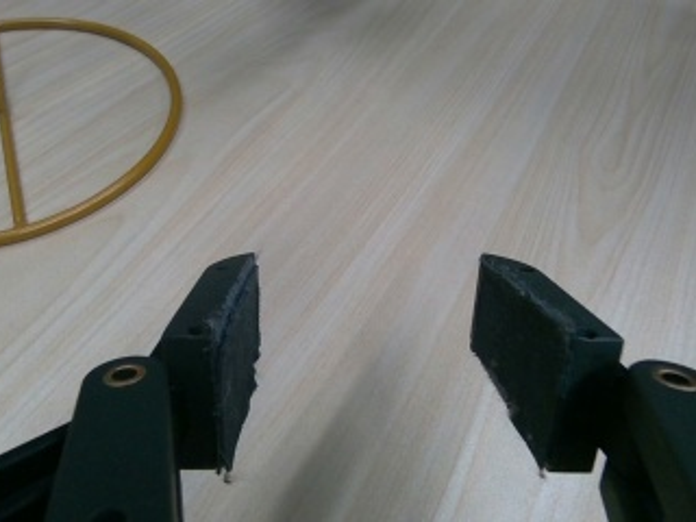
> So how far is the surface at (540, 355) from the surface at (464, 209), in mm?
approximately 138 millimetres
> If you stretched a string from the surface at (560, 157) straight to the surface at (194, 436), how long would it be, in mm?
approximately 223 millimetres
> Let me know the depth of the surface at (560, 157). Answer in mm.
approximately 238 millimetres
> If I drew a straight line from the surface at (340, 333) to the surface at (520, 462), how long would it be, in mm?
approximately 71 millimetres
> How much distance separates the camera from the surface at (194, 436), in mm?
approximately 73 millimetres
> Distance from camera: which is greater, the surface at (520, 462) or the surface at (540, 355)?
the surface at (520, 462)
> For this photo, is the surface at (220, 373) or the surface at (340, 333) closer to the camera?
the surface at (220, 373)
